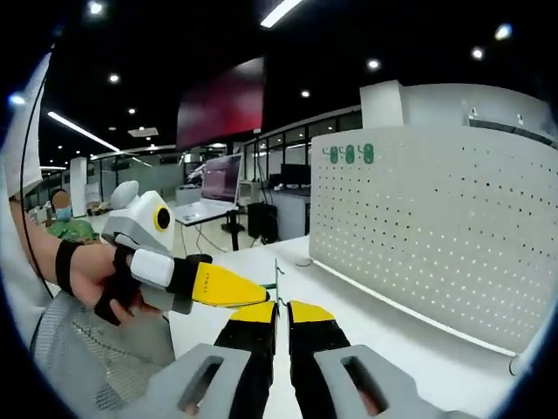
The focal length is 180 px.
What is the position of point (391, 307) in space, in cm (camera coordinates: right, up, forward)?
(23.7, -20.0, 31.3)

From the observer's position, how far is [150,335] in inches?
7.74

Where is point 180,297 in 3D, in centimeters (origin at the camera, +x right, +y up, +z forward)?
(-7.1, -5.7, 10.6)

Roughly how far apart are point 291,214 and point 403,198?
7.453ft

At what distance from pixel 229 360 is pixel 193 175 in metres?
5.04

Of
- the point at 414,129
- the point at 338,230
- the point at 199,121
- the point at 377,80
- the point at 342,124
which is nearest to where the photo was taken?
the point at 414,129

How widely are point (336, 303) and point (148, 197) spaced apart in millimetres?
385

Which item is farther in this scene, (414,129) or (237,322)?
(414,129)

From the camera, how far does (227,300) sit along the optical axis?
10.4 cm

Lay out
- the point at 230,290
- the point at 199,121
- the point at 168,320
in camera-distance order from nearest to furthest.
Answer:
the point at 230,290, the point at 168,320, the point at 199,121

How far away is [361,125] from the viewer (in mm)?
3200

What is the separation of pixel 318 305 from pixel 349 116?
160.35 inches

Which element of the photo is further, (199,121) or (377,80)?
(377,80)

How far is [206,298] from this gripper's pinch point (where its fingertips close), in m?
0.07

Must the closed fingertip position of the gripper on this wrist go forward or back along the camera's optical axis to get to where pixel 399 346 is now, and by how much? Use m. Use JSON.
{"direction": "forward", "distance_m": 0.078}

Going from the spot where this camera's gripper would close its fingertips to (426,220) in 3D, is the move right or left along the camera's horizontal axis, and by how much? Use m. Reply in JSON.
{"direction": "right", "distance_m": 0.248}

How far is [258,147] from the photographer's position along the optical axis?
5584 mm

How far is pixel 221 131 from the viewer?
68.6 cm

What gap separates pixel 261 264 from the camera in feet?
1.76

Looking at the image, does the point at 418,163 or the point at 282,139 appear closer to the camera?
the point at 418,163

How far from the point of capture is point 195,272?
0.11 m

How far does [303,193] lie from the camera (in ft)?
8.58

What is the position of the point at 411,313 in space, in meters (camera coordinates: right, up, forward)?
(0.274, -0.207, 0.275)

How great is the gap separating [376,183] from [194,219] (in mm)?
616

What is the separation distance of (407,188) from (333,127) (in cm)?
418.8

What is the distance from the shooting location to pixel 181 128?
81.4 centimetres

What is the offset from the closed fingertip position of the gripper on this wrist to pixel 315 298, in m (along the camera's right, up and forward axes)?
(0.063, -0.130, 0.249)
